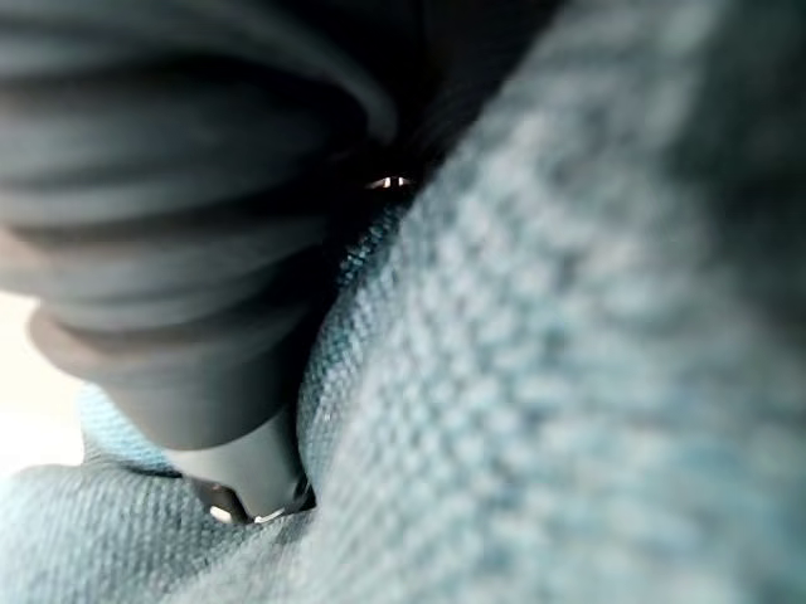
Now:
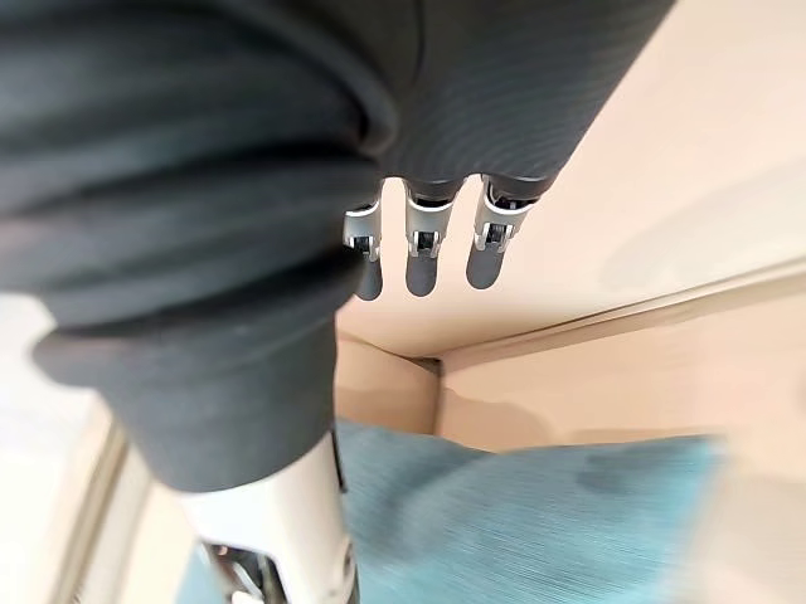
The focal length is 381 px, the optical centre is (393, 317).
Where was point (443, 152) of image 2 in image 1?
moved
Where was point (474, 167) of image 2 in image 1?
moved
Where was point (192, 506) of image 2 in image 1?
on the gripper
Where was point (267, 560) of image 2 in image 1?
moved
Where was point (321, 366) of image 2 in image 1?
on the gripper
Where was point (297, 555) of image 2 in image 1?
on the gripper
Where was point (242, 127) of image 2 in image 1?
on the gripper
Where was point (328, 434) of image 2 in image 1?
on the gripper
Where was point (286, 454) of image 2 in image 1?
on the gripper
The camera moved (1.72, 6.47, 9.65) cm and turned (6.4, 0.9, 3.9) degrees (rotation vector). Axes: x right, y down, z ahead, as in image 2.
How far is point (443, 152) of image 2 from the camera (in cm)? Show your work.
Same point in image 1: it moved, so can't triangulate
Depth ≈ 7.9 cm
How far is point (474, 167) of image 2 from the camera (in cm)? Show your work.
Same point in image 1: it moved, so can't triangulate
Depth ≈ 8.4 cm
